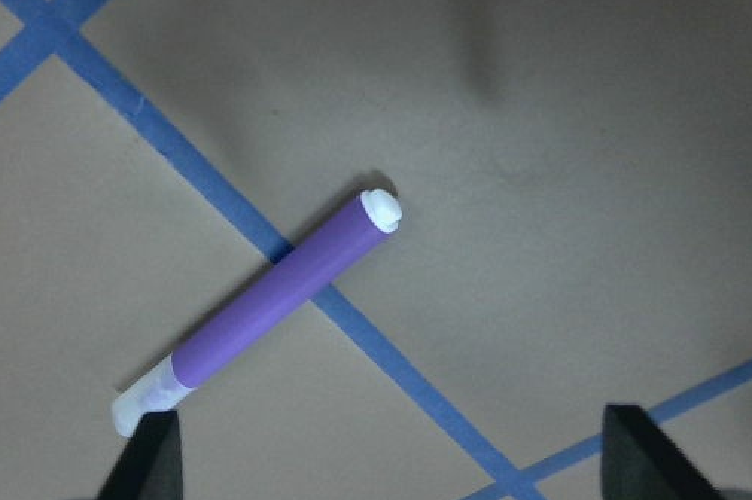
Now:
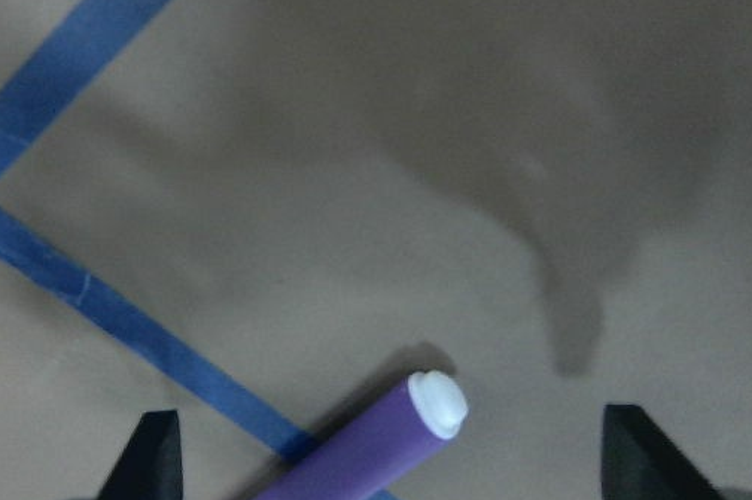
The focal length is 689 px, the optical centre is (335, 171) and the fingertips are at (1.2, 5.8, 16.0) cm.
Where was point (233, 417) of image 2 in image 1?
[234, 222]
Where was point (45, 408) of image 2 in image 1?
[95, 208]
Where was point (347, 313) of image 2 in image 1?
[321, 140]
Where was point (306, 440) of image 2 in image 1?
[285, 246]
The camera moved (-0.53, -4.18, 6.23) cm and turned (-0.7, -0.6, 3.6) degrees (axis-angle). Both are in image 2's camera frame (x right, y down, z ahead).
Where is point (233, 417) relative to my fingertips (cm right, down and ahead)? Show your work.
In image 1: (234, 222)
Lens distortion: small
With the camera's turn undone = (234, 222) rotated by (0.7, 0.6, -3.6) degrees = (245, 219)
Shift in y = 219 - 417 = -198 px
Pixels from centre = 219 - 171 = 48 px
Depth = (focal length * move down - pixels from centre * move ahead) / shift = (689 * (-4.18) - 48 * 6.23) / (-198) = (-2880.02 - 299.04) / (-198) = -3179.06 / (-198) = 16.1 cm
Right of the camera = (x - centre x) * depth / focal length = (233 - 335) * 16.1 / 689 = -2.4 cm
Down from the camera = (y - centre y) * depth / focal length = (417 - 171) * 16.1 / 689 = 5.7 cm
From the fingertips = (right, down, depth) - fingertips = (-2.4, 5.7, 16.1) - (1.2, 5.8, 16.0) = (-3.6, -0.1, 0.1) cm
If I closed now, would that point be between the fingertips? maybe
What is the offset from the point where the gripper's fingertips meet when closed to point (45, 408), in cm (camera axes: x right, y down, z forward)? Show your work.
In image 1: (95, 208)
Lens distortion: small
With the camera's turn undone = (95, 208) rotated by (0.7, 0.6, -3.6) degrees = (106, 214)
Shift in y = 214 - 408 = -194 px
Pixels from centre = 214 - 171 = 43 px
Depth = (focal length * move down - pixels from centre * move ahead) / shift = (689 * (-4.18) - 43 * 6.23) / (-194) = (-2880.02 - 267.89) / (-194) = -3147.91 / (-194) = 16.2 cm
Right of the camera = (x - centre x) * depth / focal length = (45 - 335) * 16.2 / 689 = -6.8 cm
Down from the camera = (y - centre y) * depth / focal length = (408 - 171) * 16.2 / 689 = 5.6 cm
From the fingertips = (right, down, depth) - fingertips = (-6.8, 5.6, 16.2) - (1.2, 5.8, 16.0) = (-8.0, -0.2, 0.2) cm
If I closed now, would that point be between the fingertips? no
